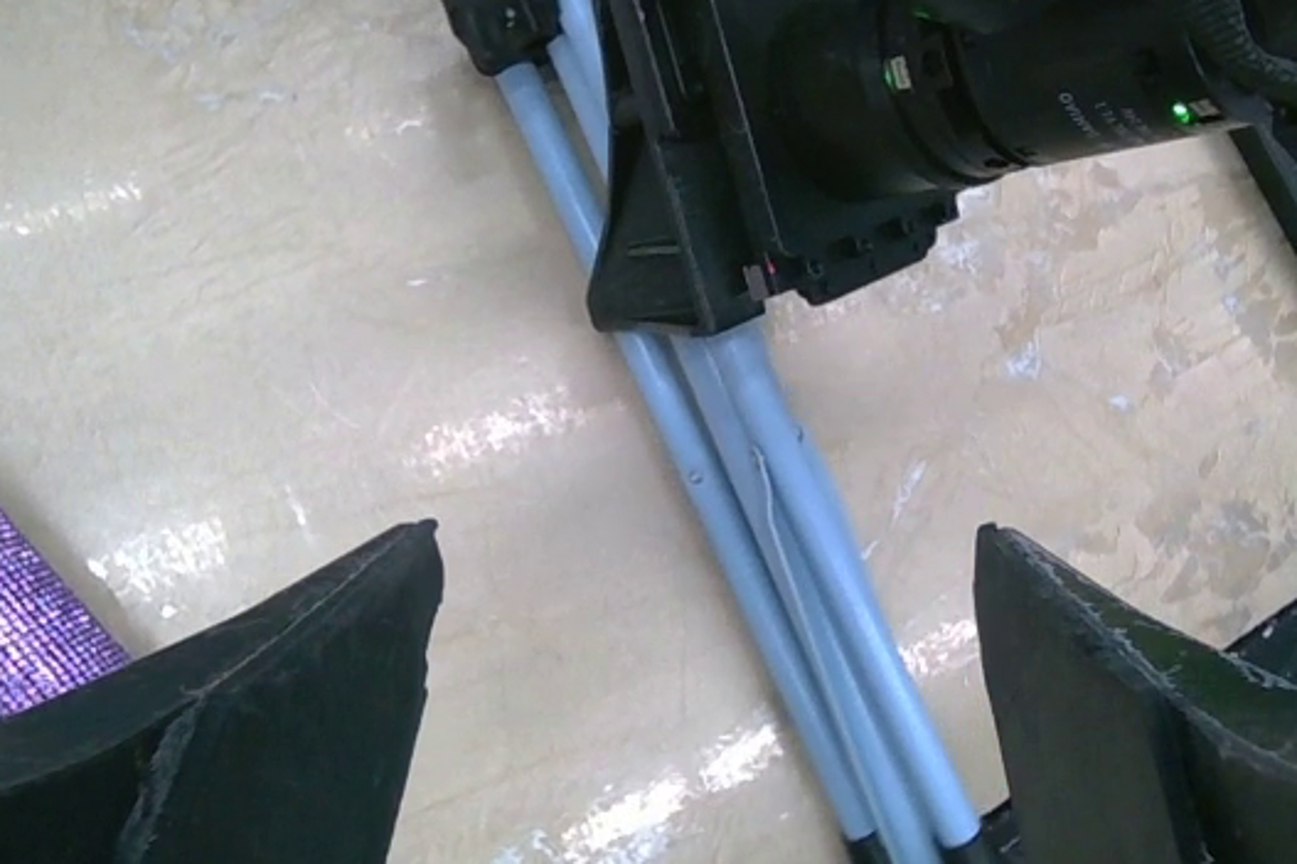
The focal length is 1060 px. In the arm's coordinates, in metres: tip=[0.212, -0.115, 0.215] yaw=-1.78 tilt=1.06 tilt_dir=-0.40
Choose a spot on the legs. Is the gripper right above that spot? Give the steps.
Legs: at (761, 505)
Spot straight below the gripper: (527, 554)
Error right in the picture ≈ 0.067 m
Error up in the picture ≈ 0.015 m
Picture right, in the arm's axes = (cos(yaw), sin(yaw)) = (cos(-1.78), sin(-1.78)) = (-0.208, -0.978)
Picture up, in the arm's axes = (-sin(yaw), cos(yaw)) = (0.978, -0.208)
Move = error right * picture right + error up * picture up = 0.067 * (-0.208, -0.978) + 0.015 * (0.978, -0.208) = (0.001, -0.069) m
Goal = tip + move = (0.212, -0.115) + (0.001, -0.069) = (0.213, -0.184) m
Length of the move = sqrt(0.001^2 + (-0.069)^2) = 0.069 m
Lined up (within 0.02 m)? 0.069 >= 0.02, so no
